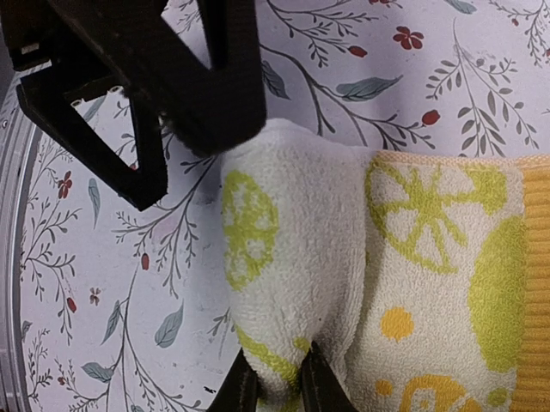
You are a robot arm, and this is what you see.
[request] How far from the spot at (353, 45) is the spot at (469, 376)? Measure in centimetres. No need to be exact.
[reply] 15 centimetres
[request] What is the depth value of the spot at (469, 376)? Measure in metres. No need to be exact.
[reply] 0.08 metres
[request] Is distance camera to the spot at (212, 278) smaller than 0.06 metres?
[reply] no
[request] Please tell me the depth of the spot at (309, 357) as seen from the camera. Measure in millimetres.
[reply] 74 millimetres
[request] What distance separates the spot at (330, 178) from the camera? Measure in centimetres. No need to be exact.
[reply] 8 centimetres
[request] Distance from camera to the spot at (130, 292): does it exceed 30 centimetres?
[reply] no
